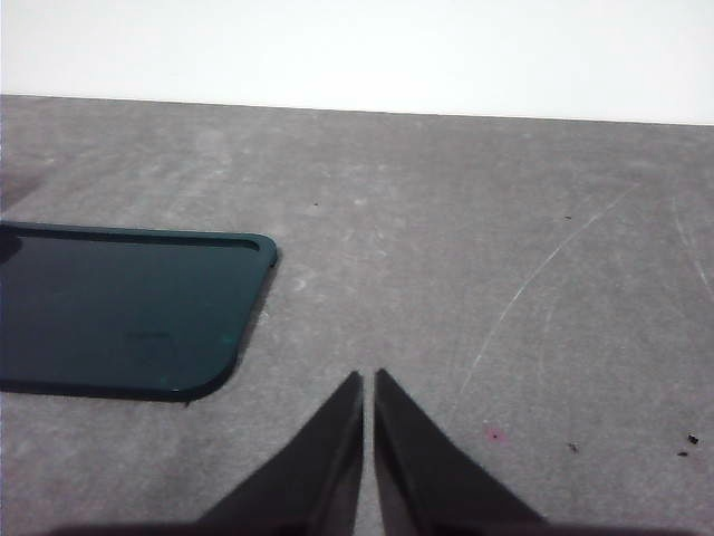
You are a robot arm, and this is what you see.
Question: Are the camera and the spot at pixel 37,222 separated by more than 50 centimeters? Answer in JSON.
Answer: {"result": false}

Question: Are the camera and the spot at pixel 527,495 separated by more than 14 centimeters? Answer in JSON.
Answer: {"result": true}

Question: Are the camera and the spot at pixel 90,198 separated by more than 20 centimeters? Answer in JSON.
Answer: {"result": true}

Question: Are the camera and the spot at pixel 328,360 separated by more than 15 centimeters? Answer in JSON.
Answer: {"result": true}

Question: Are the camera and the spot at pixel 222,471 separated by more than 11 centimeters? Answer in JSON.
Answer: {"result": true}

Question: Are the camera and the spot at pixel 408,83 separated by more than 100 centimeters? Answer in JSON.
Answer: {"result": false}

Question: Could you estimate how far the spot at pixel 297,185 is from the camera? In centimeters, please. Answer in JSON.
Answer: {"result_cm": 48.6}

